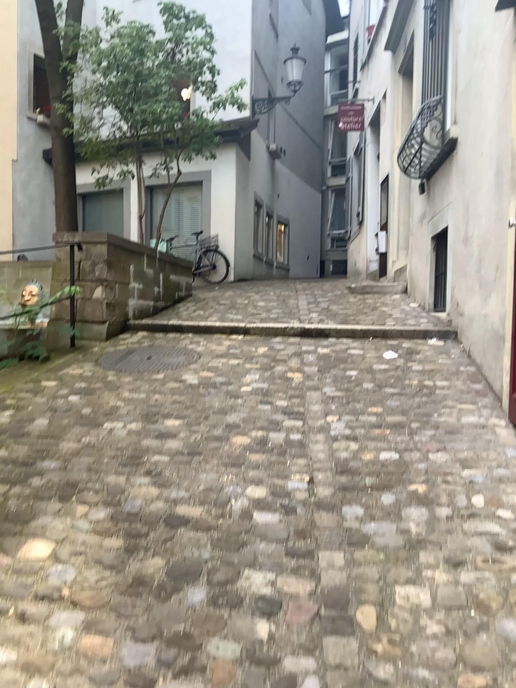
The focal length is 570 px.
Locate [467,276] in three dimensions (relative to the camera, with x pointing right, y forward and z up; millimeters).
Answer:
(1539, 4176, 436)

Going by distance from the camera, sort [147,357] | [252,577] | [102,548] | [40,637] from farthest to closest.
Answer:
[147,357] → [102,548] → [252,577] → [40,637]

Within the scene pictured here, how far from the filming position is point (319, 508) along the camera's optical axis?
210cm

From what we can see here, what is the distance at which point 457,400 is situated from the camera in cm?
310

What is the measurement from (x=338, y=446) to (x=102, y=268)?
9.20 feet

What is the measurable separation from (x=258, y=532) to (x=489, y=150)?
3031mm

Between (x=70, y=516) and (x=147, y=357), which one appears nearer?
(x=70, y=516)

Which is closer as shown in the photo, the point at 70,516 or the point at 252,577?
the point at 252,577

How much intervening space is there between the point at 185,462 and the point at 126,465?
0.80 ft

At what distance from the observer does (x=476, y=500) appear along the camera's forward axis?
208cm

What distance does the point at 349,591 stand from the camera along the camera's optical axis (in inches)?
65.7

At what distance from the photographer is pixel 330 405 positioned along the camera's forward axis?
121 inches

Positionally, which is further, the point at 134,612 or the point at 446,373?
the point at 446,373

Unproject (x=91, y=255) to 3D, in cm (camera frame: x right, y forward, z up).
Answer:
(-134, 463, 66)

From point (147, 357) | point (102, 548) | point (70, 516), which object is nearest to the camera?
point (102, 548)

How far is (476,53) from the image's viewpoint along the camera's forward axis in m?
3.60

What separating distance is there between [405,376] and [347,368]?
15.2 inches

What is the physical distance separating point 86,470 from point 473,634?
1537mm

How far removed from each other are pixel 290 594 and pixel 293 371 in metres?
2.07

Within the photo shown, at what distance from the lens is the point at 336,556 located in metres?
1.83

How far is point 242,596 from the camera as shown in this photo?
5.40ft

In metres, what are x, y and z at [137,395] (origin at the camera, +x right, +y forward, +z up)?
(-0.67, 3.19, -0.33)

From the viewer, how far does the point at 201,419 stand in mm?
2873
